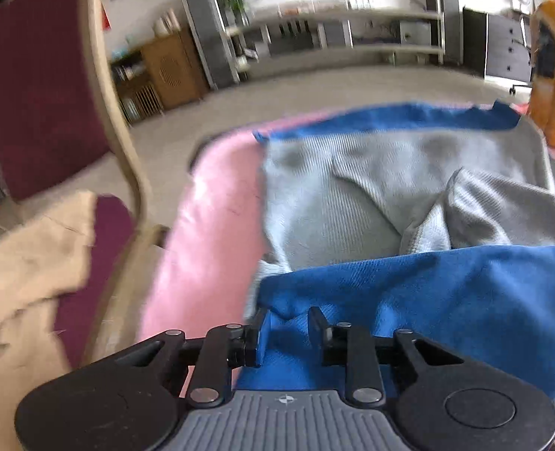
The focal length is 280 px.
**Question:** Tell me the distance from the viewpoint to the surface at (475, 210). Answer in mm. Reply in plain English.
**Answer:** Roughly 193 millimetres.

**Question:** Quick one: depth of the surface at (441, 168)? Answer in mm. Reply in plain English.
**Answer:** It's 270 millimetres away.

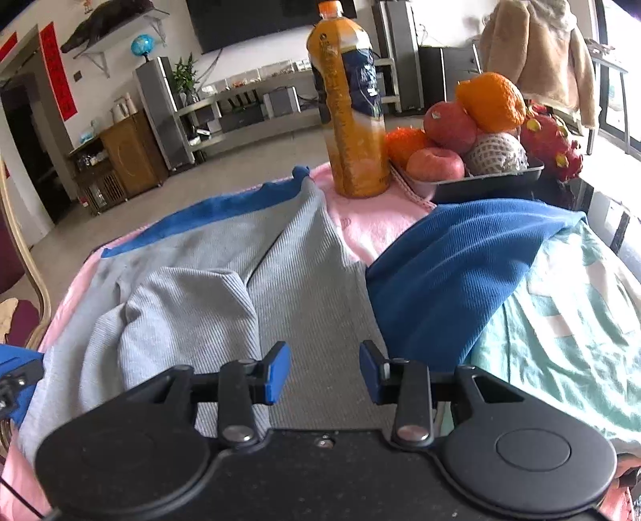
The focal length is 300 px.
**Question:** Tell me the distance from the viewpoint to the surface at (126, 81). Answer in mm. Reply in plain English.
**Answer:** Roughly 1587 millimetres.

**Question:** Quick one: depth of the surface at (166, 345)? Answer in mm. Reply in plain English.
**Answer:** It's 273 millimetres away.

